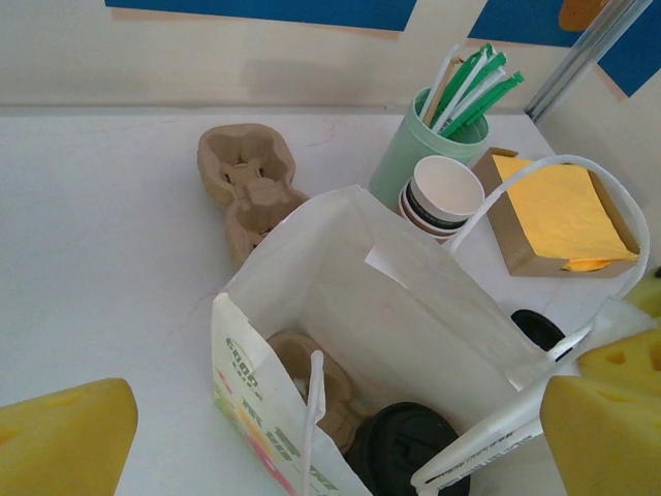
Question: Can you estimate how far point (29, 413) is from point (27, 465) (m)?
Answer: 0.014 m.

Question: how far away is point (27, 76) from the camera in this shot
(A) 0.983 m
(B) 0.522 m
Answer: (B)

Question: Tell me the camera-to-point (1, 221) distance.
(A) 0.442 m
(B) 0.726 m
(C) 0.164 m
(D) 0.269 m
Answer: (A)

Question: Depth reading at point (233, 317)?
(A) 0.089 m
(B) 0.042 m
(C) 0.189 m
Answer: (C)

